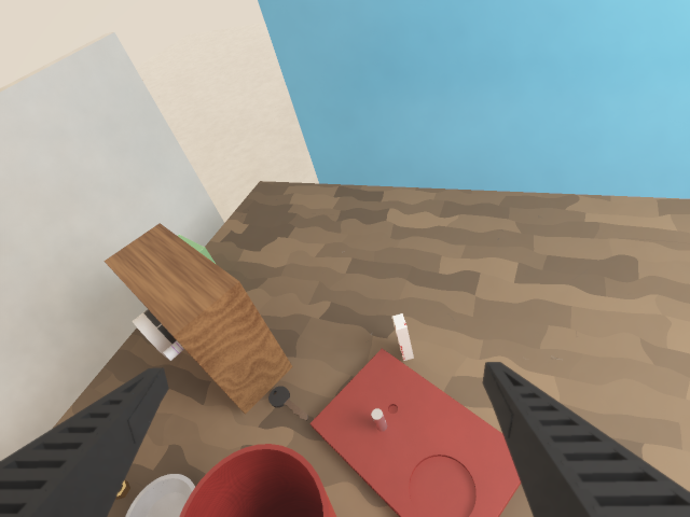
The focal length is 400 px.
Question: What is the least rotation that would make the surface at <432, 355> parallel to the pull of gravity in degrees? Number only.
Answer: 90

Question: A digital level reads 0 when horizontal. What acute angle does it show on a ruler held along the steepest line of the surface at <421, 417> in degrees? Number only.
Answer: 0

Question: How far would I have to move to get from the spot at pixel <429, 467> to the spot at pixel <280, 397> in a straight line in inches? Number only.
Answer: 6

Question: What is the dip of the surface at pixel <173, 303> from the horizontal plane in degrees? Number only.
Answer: 0

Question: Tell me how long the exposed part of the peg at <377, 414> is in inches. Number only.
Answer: 1

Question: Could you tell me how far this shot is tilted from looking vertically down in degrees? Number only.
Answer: 47

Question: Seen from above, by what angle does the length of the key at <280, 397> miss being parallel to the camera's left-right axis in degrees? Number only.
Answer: 50

